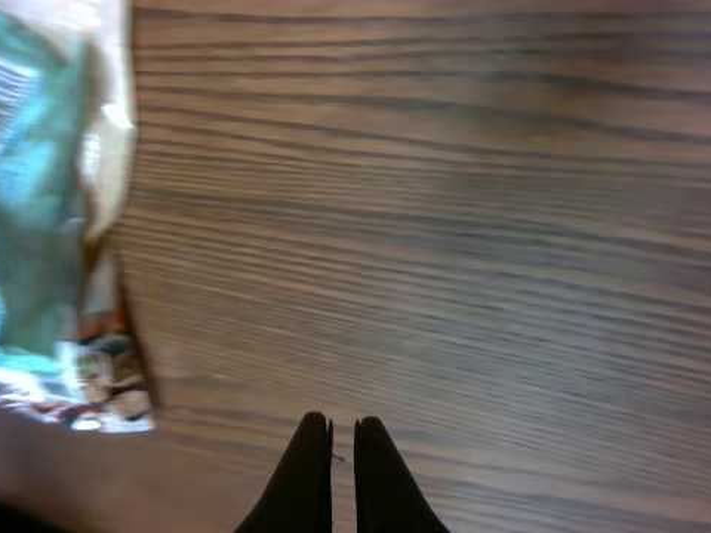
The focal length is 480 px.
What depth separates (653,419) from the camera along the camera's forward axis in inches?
5.91

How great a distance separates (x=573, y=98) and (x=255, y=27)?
0.299 ft

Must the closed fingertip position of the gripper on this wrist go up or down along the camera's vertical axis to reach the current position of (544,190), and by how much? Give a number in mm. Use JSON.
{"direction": "up", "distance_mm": 55}

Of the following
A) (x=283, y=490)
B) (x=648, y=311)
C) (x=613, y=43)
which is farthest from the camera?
(x=648, y=311)

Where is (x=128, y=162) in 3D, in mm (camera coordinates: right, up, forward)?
(-85, 39, 178)

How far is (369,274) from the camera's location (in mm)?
164

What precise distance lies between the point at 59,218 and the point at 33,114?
0.038 meters

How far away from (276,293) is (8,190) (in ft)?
0.322

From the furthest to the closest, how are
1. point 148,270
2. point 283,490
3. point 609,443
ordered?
point 148,270
point 609,443
point 283,490

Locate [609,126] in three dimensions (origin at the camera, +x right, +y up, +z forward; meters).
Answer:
(0.063, 0.035, 0.119)

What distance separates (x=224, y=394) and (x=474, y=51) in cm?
17.9

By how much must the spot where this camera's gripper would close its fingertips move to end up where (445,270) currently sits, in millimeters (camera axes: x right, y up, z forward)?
(28, 33, 58)

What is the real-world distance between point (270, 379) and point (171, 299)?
5.5 cm

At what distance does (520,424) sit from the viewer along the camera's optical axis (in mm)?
170

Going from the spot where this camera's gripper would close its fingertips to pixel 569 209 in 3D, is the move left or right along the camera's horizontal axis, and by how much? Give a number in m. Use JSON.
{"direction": "right", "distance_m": 0.059}

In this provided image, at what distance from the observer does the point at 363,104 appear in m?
0.139

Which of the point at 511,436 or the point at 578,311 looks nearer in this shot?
the point at 578,311

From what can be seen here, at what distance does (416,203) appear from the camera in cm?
14.6

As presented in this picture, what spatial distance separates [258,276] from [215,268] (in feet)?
0.064

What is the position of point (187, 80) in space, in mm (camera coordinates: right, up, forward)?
(-55, 61, 156)

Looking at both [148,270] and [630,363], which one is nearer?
[630,363]

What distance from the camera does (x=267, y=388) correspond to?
0.691 ft

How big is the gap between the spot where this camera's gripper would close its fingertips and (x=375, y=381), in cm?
9.1

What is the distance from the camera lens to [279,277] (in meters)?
0.180

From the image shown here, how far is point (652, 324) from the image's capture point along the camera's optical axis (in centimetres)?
13.7

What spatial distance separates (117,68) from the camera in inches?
6.30
